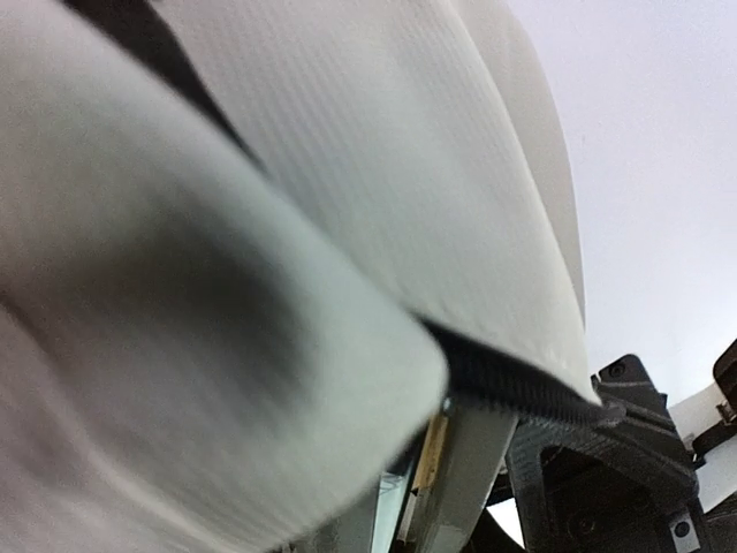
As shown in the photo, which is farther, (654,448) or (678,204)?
(678,204)

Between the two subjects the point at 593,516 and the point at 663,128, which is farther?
the point at 663,128

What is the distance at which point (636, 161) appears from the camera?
51.0 cm

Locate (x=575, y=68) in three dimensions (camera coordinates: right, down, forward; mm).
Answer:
(336, -311, 490)

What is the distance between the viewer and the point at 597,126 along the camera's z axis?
0.513m

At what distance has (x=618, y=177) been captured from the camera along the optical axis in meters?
0.530

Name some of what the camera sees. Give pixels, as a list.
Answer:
- black zipper [518, 386]

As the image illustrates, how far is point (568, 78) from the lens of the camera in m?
0.500

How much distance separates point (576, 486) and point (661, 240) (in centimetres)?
64.5

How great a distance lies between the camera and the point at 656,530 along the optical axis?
0.084 meters

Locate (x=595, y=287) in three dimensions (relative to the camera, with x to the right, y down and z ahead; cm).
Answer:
(41.7, 3.2, 60.3)

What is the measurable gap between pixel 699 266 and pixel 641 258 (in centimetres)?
13.0

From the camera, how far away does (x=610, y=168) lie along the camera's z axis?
0.530 meters

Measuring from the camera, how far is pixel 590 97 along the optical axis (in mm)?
499

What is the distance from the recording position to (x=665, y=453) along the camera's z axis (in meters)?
0.085

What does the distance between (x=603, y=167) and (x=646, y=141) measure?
0.302ft

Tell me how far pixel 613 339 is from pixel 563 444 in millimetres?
691

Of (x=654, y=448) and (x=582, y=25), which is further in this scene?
(x=582, y=25)
